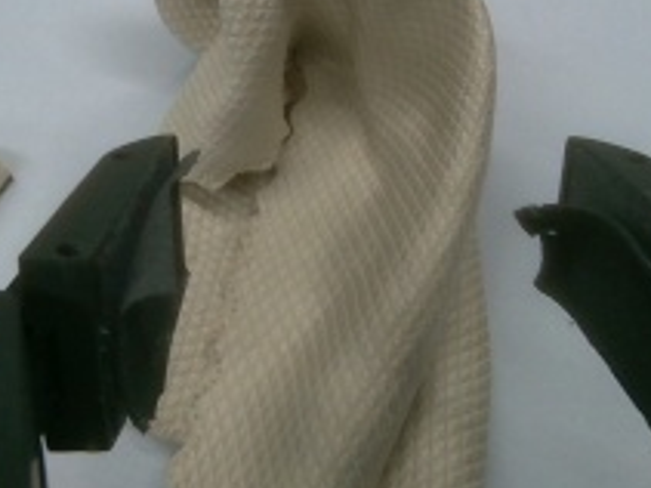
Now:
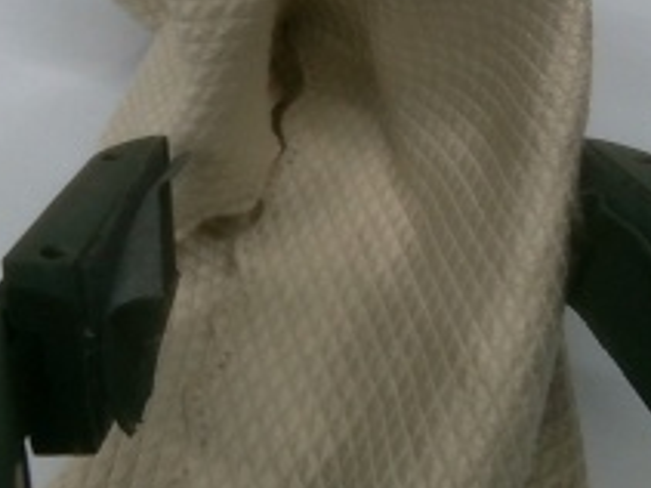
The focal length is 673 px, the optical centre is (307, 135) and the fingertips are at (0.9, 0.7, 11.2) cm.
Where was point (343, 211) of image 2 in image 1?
[332, 173]
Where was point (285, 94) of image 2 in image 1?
[293, 97]
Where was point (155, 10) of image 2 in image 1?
[201, 38]
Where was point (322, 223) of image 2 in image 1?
[317, 180]
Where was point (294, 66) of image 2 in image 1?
[300, 79]
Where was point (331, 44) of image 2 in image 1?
[326, 64]
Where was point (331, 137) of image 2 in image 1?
[325, 126]
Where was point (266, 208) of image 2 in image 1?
[278, 171]
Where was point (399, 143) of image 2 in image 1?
[372, 129]
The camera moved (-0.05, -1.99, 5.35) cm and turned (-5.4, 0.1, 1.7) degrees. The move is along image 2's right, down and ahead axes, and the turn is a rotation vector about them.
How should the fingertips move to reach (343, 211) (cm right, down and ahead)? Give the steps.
Match in image 1: (332, 173)
Lens distortion: small
Corrected for the turn = (332, 173) rotated by (5.4, -0.1, -1.7) degrees = (331, 109)
Shift in y = 109 - 211 = -102 px
Pixels from centre = 109 - 135 = -26 px
Depth = (focal length · move down - pixels from centre · move ahead) / shift = (673 · (-1.99) - (-26) · 5.35) / (-102) = (-1339.27 - (-139.1)) / (-102) = -1200.17 / (-102) = 11.8 cm
Right of the camera = (x - centre x) · depth / focal length = (343 - 307) · 11.8 / 673 = 0.6 cm
Down from the camera = (y - centre y) · depth / focal length = (211 - 135) · 11.8 / 673 = 1.3 cm
From the fingertips = (right, down, depth) - fingertips = (0.6, 1.3, 11.8) - (0.9, 0.7, 11.2) = (-0.3, 0.6, 0.6) cm
Is that point where the fingertips would close? yes
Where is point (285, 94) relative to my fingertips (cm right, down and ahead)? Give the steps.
Match in image 1: (293, 97)
Lens distortion: small
Corrected for the turn = (293, 97) rotated by (5.4, -0.1, -1.7) degrees = (290, 33)
Shift in y = 33 - 94 = -61 px
Pixels from centre = 33 - 135 = -102 px
Depth = (focal length · move down - pixels from centre · move ahead) / shift = (673 · (-1.99) - (-102) · 5.35) / (-61) = (-1339.27 - (-545.7)) / (-61) = -793.57 / (-61) = 13.0 cm
Right of the camera = (x - centre x) · depth / focal length = (285 - 307) · 13.0 / 673 = -0.4 cm
Down from the camera = (y - centre y) · depth / focal length = (94 - 135) · 13.0 / 673 = -0.8 cm
From the fingertips = (right, down, depth) - fingertips = (-0.4, -0.8, 13.0) - (0.9, 0.7, 11.2) = (-1.3, -1.5, 1.8) cm
Is that point where the fingertips would close? no
